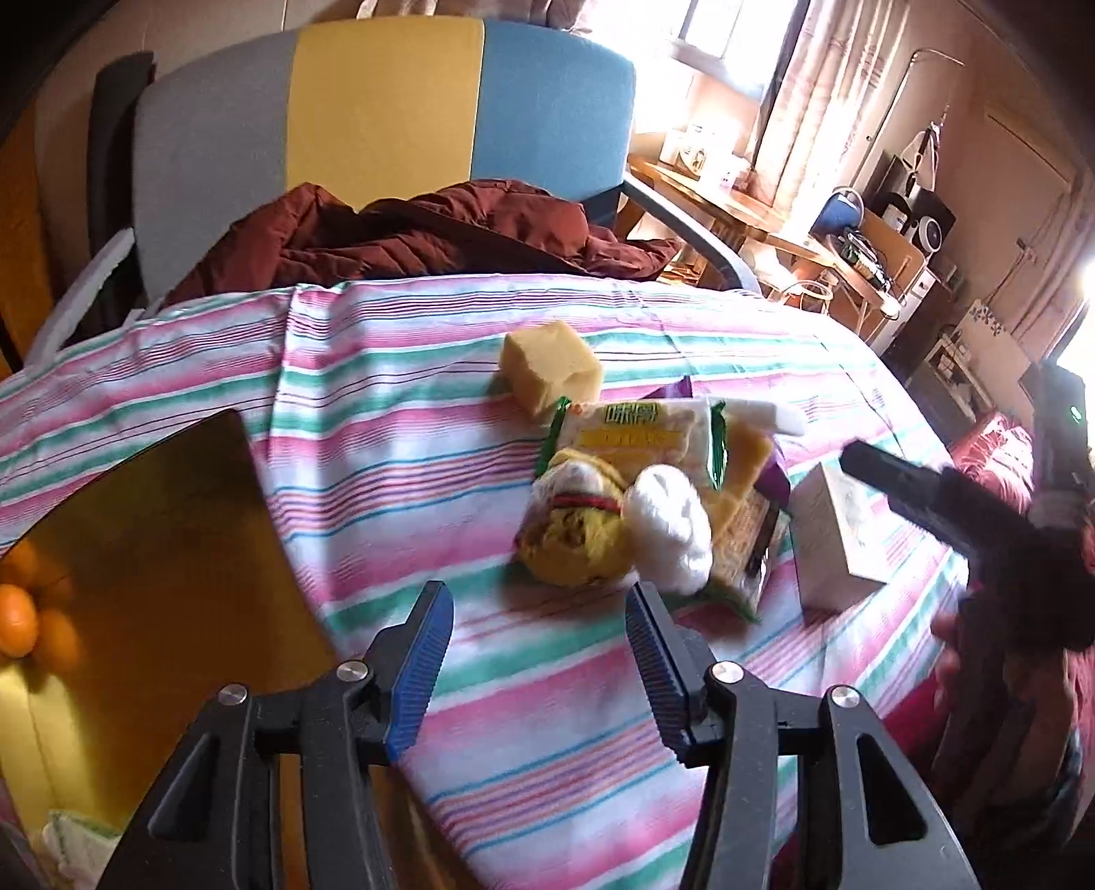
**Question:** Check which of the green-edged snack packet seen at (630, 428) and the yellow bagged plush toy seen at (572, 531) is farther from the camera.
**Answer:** The green-edged snack packet

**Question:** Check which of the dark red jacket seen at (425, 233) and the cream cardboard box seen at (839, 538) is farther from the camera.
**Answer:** The dark red jacket

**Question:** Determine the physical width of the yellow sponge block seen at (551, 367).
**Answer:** 66 mm

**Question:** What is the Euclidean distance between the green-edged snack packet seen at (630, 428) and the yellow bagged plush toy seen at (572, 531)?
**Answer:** 79 mm

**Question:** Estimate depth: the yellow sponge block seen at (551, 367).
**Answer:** 267 mm

